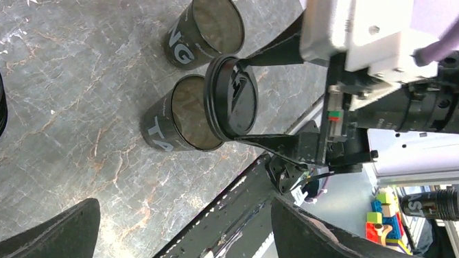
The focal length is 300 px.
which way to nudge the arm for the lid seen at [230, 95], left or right right
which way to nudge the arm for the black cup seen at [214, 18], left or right right
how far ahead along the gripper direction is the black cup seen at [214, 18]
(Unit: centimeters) 34.4 centimeters
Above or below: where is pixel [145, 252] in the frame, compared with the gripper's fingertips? below
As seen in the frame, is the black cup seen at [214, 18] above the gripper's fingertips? yes
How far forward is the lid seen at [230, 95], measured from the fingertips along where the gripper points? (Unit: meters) 0.149 meters
